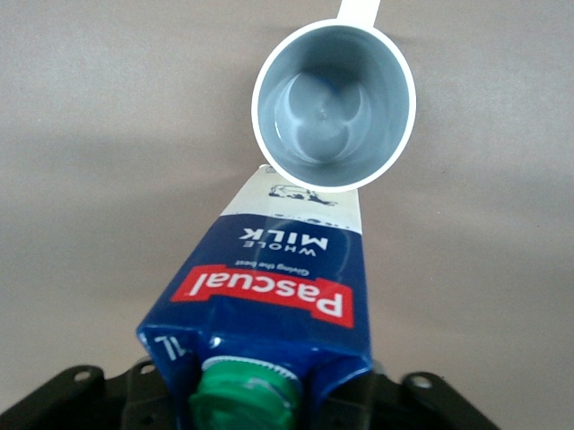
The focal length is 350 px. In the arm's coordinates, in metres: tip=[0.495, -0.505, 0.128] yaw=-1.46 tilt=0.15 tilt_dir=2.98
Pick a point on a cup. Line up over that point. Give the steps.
Cup: at (334, 103)
Going straight down, the gripper lands at: (283, 256)
Error right in the picture: about 0.041 m
Error up in the picture: about 0.122 m
Picture right, in the arm's axes = (cos(yaw), sin(yaw)) = (cos(-1.46), sin(-1.46)) = (0.111, -0.994)
Picture up, in the arm's axes = (-sin(yaw), cos(yaw)) = (0.994, 0.111)
Move = error right * picture right + error up * picture up = 0.041 * (0.111, -0.994) + 0.122 * (0.994, 0.111) = (0.126, -0.027) m
New position = tip + move = (0.495, -0.505) + (0.126, -0.027) = (0.621, -0.532) m
Distance to move = sqrt(0.126^2 + (-0.027)^2) = 0.129 m
Lined up already (within 0.02 m)? 0.129 >= 0.02, so no
